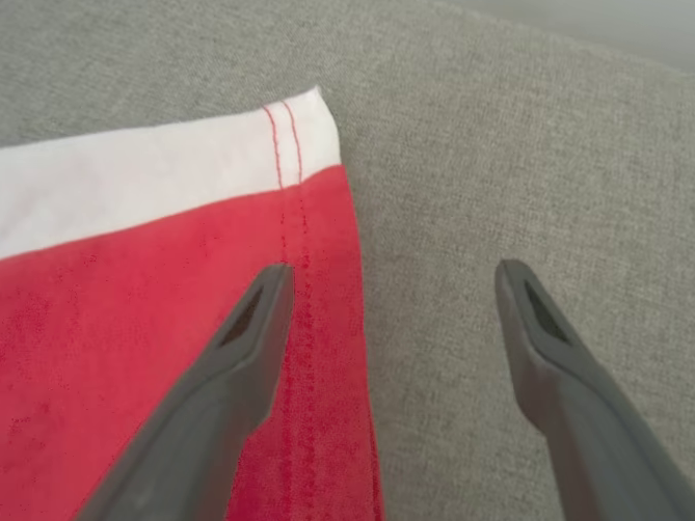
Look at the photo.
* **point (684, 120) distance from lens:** 13.9 cm
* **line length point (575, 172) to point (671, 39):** 20.8 cm
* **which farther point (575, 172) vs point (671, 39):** point (671, 39)
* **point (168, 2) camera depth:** 16.8 cm
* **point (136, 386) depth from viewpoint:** 12.2 cm
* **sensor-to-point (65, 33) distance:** 16.7 cm
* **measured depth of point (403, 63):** 15.4 cm
